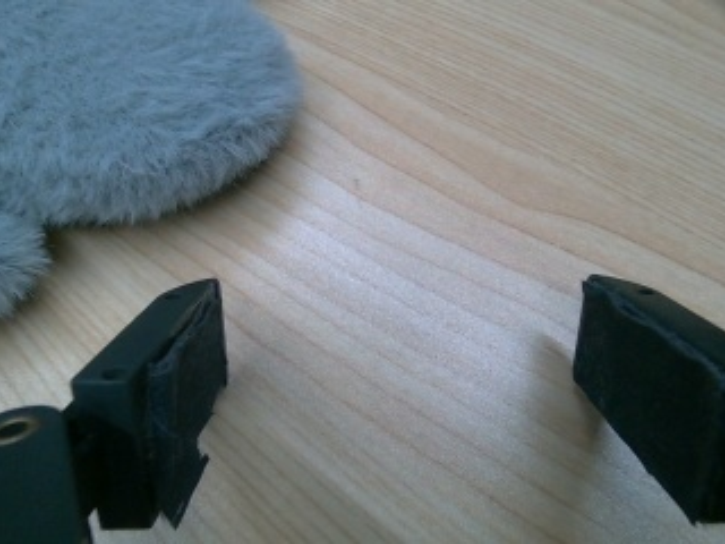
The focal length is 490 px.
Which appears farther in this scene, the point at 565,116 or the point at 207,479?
the point at 565,116

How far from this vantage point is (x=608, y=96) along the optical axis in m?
0.147

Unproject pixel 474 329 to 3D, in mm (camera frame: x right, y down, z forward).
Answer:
(25, 13, 110)

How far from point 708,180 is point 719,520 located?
0.100 metres

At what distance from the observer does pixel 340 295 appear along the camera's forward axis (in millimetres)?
114

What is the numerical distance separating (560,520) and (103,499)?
79mm

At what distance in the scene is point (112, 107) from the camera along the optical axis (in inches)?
4.16

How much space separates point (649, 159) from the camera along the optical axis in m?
0.135

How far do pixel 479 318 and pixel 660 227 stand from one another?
55mm

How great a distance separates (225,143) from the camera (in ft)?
0.364

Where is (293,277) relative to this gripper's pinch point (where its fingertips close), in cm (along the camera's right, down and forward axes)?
(-2.4, -0.5, 0.3)

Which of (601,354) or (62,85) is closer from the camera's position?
(601,354)

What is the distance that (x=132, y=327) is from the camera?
2.80 inches

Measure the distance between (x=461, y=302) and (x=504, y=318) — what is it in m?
0.010

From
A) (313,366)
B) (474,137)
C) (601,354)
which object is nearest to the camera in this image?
(601,354)

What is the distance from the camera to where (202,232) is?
4.79 inches

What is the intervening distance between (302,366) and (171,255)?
1.70 inches

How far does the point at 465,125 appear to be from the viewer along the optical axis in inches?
5.52

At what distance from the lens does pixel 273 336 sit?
0.357ft

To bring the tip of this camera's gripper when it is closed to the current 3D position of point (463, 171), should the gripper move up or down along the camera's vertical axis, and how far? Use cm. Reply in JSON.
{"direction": "up", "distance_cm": 3.3}

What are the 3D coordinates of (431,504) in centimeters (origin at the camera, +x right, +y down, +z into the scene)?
(1.3, 4.4, 9.3)

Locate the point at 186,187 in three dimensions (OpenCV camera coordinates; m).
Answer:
(-0.040, -0.019, 0.111)

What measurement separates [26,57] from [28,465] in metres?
0.096

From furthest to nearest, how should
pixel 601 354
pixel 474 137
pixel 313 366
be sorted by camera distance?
pixel 474 137 → pixel 313 366 → pixel 601 354

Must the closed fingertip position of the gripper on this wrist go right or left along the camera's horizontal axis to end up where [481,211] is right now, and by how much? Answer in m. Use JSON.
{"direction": "right", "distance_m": 0.023}

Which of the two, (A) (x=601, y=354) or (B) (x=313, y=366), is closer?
(A) (x=601, y=354)

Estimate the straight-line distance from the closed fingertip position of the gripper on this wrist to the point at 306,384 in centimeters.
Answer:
2.7
